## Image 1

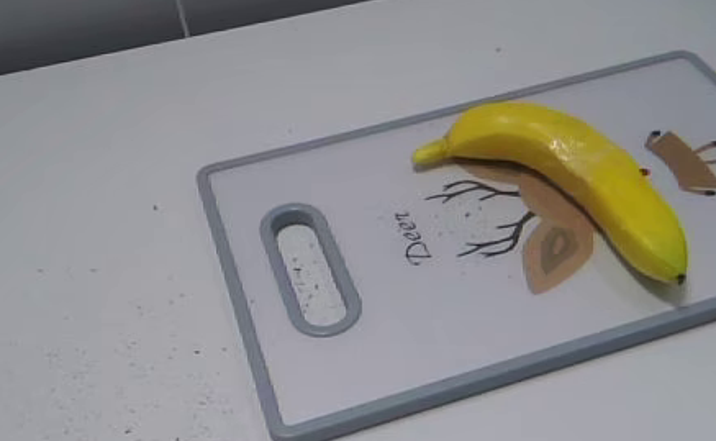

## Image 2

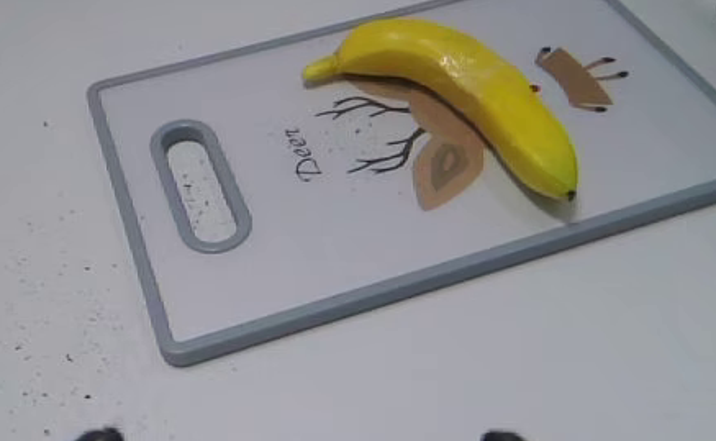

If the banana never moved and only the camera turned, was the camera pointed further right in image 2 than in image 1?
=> Yes
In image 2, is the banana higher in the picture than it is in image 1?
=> Yes
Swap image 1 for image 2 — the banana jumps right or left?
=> Left
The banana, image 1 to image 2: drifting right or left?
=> Left
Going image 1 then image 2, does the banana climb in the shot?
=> Yes
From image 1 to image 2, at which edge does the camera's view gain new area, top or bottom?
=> Bottom
